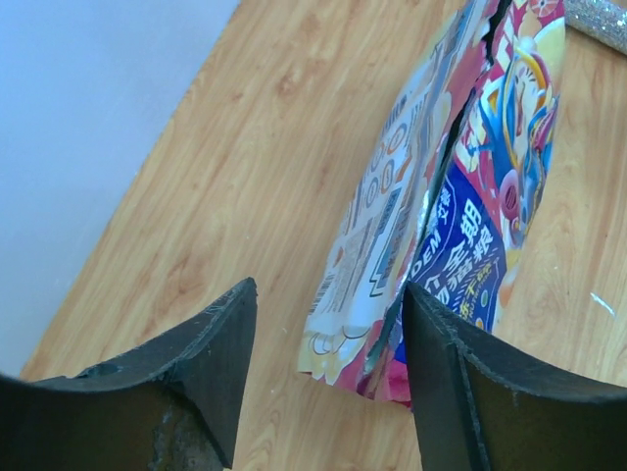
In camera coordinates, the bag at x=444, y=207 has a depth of 191mm.
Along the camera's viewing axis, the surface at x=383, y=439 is 403mm out.
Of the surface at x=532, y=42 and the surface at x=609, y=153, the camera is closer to the surface at x=532, y=42.
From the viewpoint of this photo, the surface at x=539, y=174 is 307mm away.
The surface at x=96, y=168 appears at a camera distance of 548mm.
